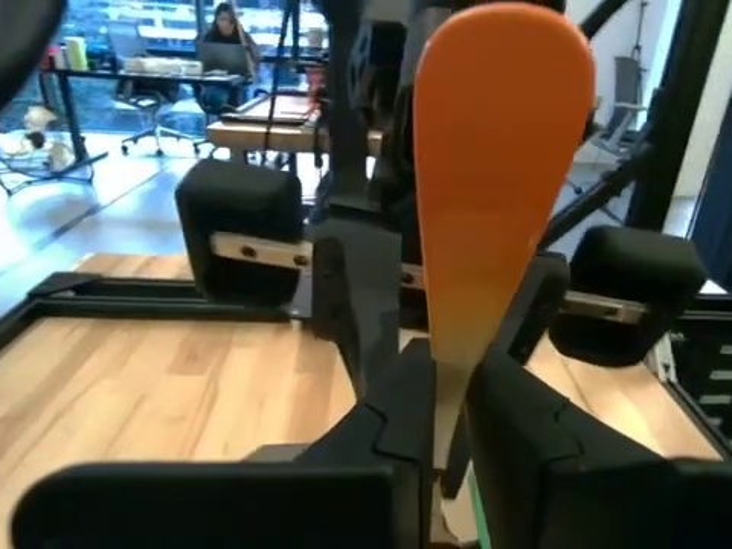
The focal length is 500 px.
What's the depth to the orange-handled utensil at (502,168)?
0.07 metres
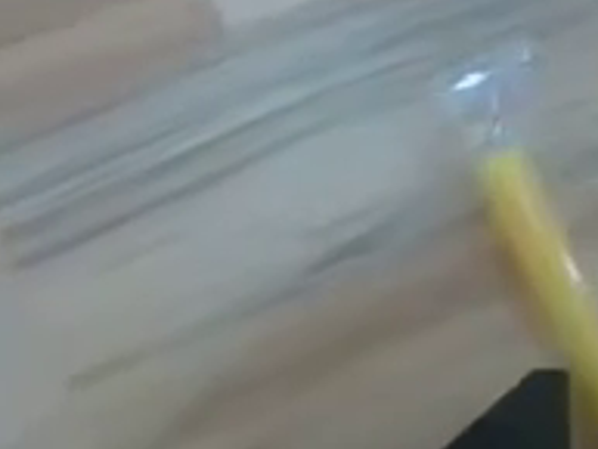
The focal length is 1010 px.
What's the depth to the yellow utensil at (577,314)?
0.12 metres
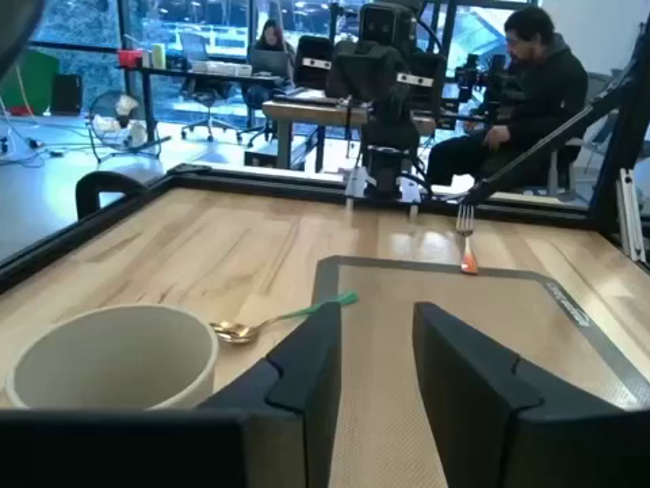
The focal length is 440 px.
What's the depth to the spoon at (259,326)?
0.41 metres
